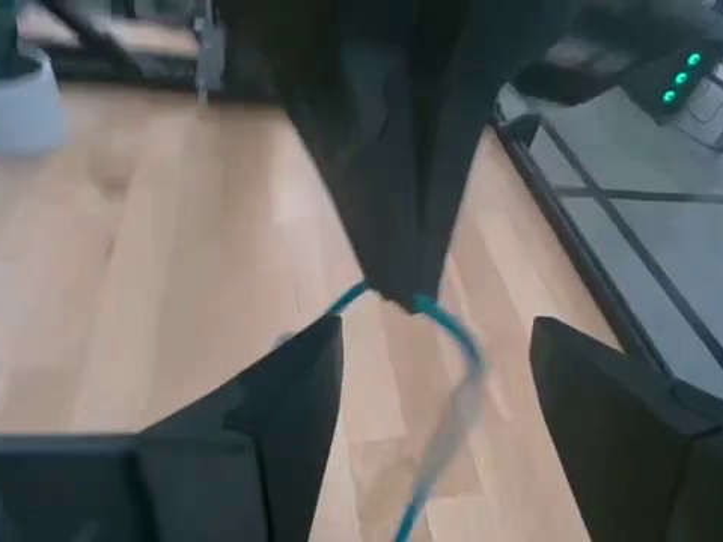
Operator: I'd like to know how much farther the point at (636, 157) is than the point at (320, 350) from where the camera is. Answer in cm. A rough figure will do. Write numbers in words.
Robot: two hundred sixty-one centimetres
Operator: What depth does the camera see the point at (710, 154) at, in cm? A rough figure will do. Write numbers in words.
Robot: two hundred ninety centimetres
Operator: Measure the straight-line distance from the point at (636, 157) to the point at (320, 350). Answer in cm. A rough figure will do. Write numbers in words.
Robot: three hundred thirteen centimetres
Operator: What's the straight distance from the point at (312, 491) over to the point at (710, 154), in cm? A rough figure will do. Write numbers in words.
Robot: three hundred sixty-four centimetres
Operator: What's the distance between the point at (217, 83) and the point at (520, 443), in cm? A rough figure will do. Write numbers in words.
Robot: fifty-five centimetres
